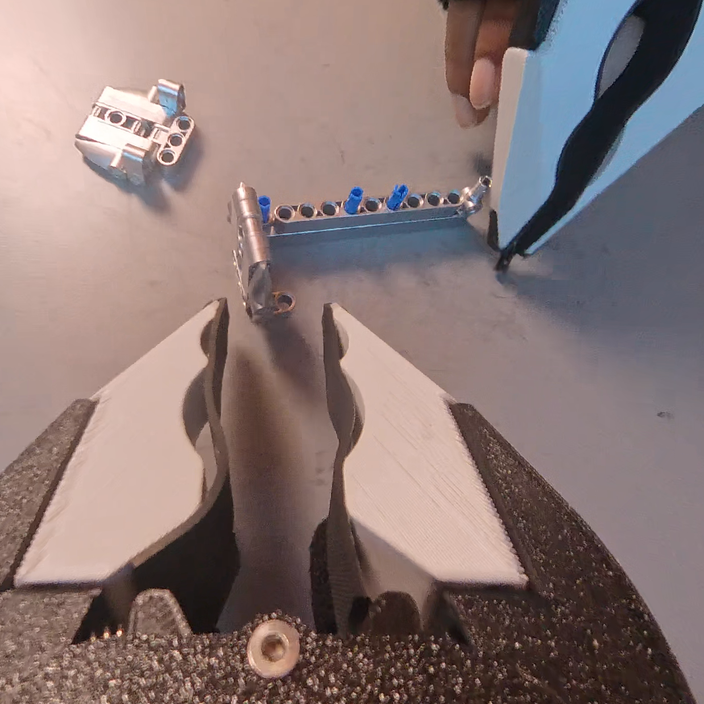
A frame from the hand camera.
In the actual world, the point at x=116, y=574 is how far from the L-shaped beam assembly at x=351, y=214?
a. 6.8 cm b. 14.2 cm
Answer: b. 14.2 cm
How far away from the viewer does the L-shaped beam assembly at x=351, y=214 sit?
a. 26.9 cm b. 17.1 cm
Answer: b. 17.1 cm
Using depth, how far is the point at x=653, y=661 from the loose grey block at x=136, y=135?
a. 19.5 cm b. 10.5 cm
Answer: a. 19.5 cm
